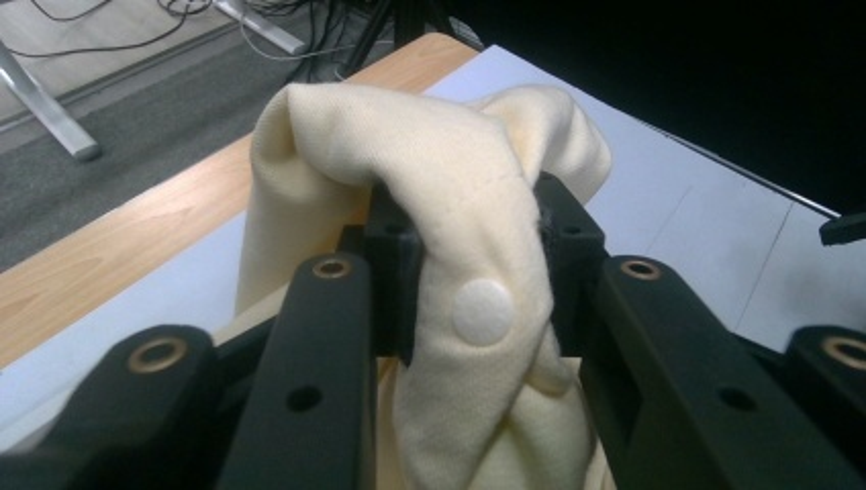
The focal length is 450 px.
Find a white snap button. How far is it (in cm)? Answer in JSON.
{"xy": [483, 311], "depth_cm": 7.9}
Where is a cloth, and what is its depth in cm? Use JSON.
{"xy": [485, 427], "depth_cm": 7.9}
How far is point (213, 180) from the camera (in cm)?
44.4
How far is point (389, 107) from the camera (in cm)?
9.4
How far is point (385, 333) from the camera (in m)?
0.087
